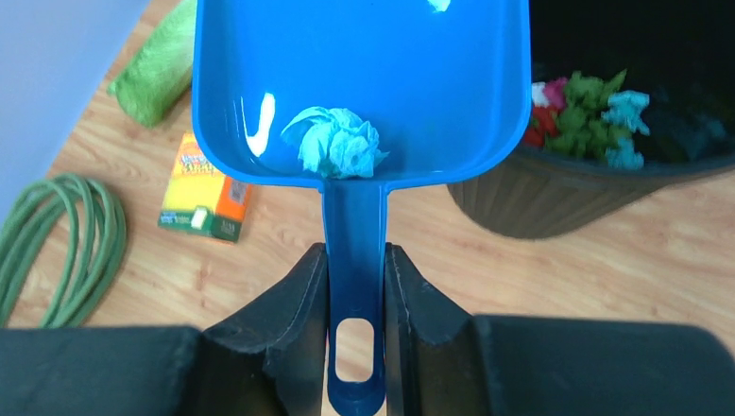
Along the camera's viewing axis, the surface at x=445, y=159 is 15 centimeters out.
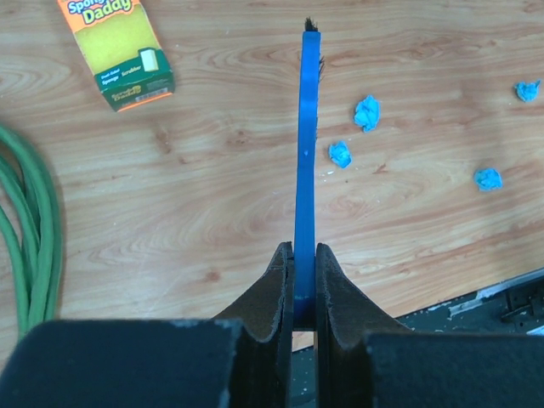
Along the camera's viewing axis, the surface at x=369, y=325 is 7 centimeters out.
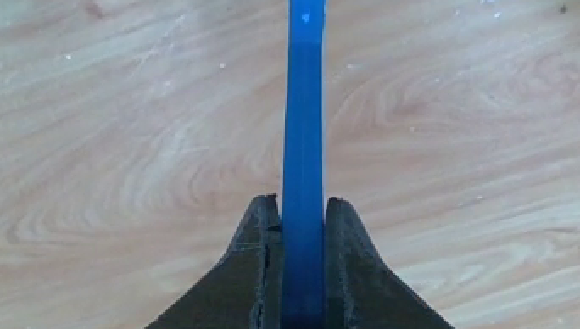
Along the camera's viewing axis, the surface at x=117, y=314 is 37 centimeters out.
